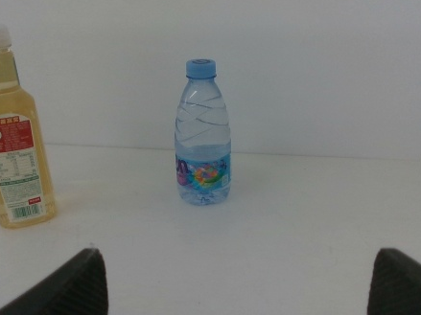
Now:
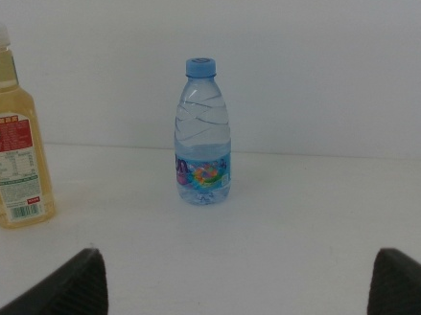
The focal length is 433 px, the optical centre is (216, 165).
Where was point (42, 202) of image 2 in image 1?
[43, 202]
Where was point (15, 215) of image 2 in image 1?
[16, 216]
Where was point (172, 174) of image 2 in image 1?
[172, 175]
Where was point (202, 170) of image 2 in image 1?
[203, 171]
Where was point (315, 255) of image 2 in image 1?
[314, 255]
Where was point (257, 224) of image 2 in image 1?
[257, 224]
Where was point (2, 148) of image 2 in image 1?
[3, 149]
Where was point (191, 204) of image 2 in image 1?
[191, 204]
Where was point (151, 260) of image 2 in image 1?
[151, 260]
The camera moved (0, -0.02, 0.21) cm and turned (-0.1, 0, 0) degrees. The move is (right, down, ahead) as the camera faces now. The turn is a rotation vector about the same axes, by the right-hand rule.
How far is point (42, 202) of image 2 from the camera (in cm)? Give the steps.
In image 1: (43, 202)
Lens distortion: small
Corrected for the turn = (43, 202) rotated by (0.1, 0, 0) degrees = (43, 201)
Shift in x = 43 - 42 = 1 px, too small to triangulate
Depth ≈ 46.8 cm
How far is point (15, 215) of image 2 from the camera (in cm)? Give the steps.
In image 1: (16, 216)
Lens distortion: small
Corrected for the turn = (16, 216) rotated by (0.1, 0, 0) degrees = (16, 215)
Shift in x = 16 - 15 = 1 px, too small to triangulate
Depth ≈ 45.9 cm
